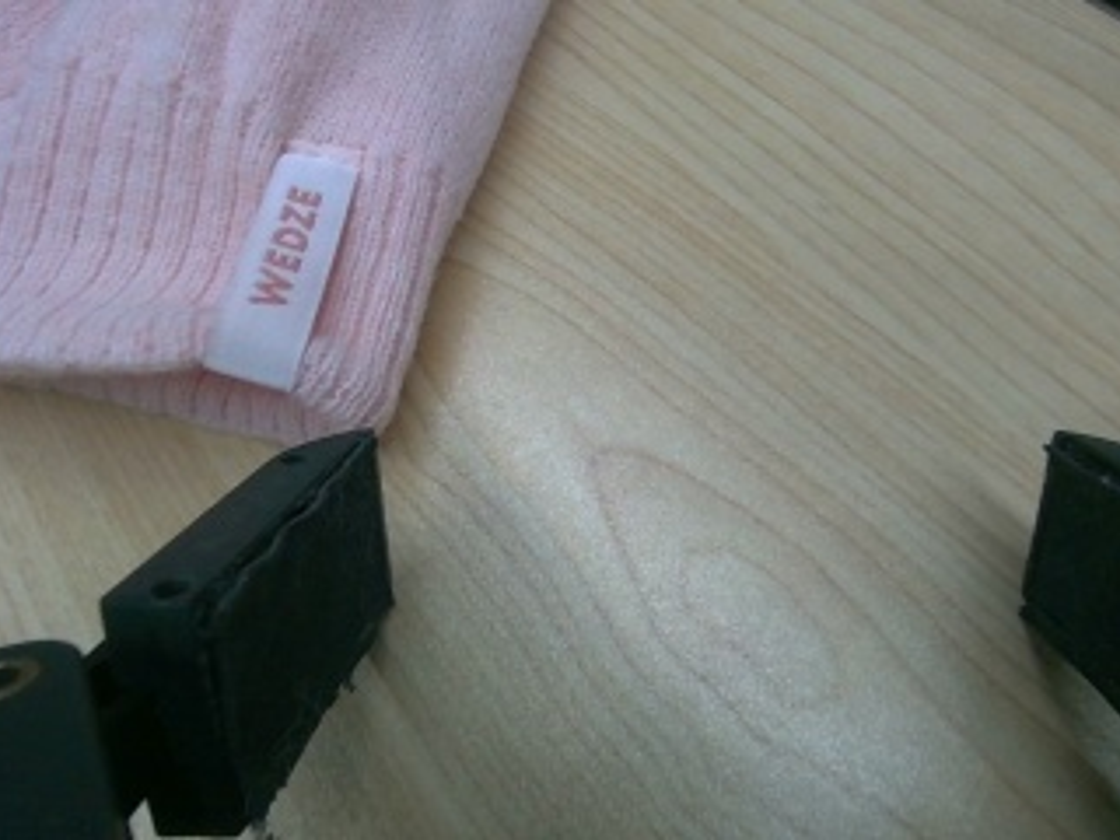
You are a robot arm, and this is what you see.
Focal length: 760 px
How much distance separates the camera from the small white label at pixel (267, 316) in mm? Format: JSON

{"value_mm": 95}

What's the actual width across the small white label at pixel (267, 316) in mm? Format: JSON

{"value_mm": 10}

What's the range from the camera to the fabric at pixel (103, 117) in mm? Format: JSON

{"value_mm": 105}

